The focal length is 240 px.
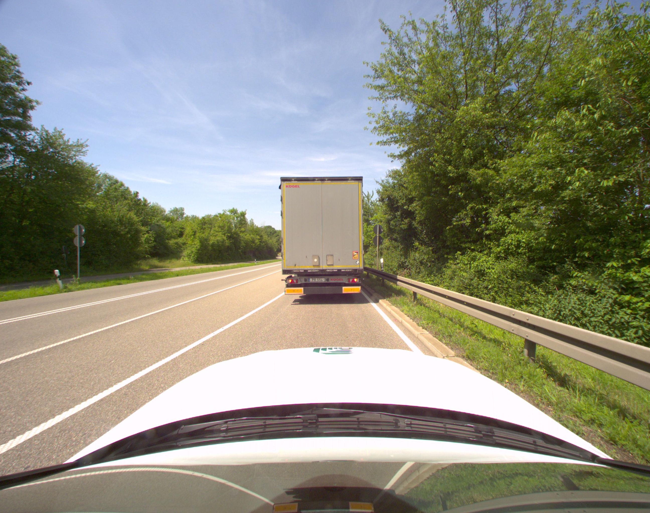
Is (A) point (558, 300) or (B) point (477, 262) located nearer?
(A) point (558, 300)

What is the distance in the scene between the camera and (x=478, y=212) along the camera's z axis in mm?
8173

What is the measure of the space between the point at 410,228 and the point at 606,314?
10964 millimetres

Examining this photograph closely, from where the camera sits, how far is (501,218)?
7.32m

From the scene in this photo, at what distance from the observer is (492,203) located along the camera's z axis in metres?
7.86

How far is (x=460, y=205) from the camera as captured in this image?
9.40 meters

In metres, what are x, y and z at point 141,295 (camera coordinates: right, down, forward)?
(-7.60, 1.62, 9.83)

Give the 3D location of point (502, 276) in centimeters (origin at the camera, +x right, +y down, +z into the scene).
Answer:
(462, 57, 650)

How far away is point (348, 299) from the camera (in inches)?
315

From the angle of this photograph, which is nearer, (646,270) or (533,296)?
(646,270)

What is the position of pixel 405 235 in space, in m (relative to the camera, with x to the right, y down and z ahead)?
(4.71, -1.23, 15.20)

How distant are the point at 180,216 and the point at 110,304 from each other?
259 feet

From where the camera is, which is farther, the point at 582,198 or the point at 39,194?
the point at 39,194

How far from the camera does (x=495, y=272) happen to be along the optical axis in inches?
277

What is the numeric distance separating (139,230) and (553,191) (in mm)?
33036

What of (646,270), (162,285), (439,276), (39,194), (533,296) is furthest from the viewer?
(39,194)

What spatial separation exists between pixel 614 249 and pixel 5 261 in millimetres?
28258

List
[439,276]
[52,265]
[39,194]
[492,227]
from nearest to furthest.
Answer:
[492,227] < [439,276] < [39,194] < [52,265]

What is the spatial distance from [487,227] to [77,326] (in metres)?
11.0

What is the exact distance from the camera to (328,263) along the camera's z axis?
784cm

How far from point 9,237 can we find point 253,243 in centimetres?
5693

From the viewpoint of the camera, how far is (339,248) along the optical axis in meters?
7.72

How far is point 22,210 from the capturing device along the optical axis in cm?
1649
